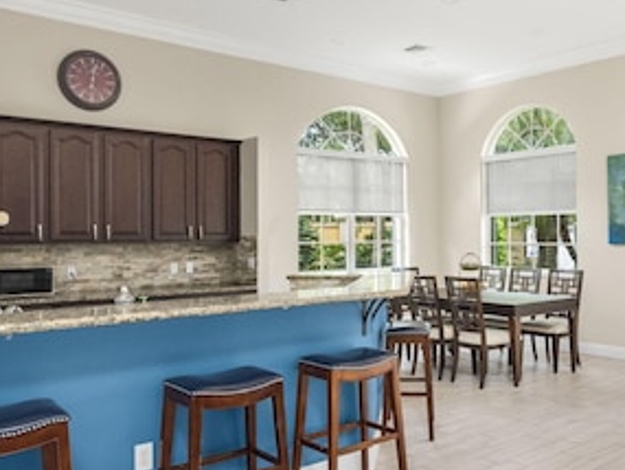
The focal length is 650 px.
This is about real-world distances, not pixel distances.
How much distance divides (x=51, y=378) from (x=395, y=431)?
1.56 m

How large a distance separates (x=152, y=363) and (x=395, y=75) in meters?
5.77

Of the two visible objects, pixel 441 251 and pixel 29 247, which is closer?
pixel 29 247

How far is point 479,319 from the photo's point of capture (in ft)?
17.5

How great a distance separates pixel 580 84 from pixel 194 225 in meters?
4.25

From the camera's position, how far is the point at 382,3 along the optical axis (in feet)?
18.0

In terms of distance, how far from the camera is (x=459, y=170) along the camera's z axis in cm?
802

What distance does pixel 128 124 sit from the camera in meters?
5.97

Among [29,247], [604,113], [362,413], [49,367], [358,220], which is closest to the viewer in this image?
[49,367]

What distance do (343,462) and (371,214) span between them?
14.9ft

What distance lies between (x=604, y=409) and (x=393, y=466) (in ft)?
6.28

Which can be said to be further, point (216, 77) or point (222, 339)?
point (216, 77)

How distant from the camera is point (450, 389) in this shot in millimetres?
5319

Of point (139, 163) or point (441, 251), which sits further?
point (441, 251)

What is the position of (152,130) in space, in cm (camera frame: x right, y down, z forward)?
(-135, -90, 591)

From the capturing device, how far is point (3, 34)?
5441 millimetres

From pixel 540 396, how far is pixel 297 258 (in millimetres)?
2988

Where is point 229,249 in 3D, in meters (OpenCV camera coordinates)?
(-0.77, 0.15, 6.49)

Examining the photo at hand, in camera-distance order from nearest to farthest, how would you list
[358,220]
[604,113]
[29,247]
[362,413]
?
[362,413]
[29,247]
[604,113]
[358,220]

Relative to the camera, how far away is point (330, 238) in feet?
24.4

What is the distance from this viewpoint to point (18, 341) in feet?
8.38

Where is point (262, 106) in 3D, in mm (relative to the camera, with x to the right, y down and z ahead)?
(-469, -1300, 6784)

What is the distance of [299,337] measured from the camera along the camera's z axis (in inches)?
129
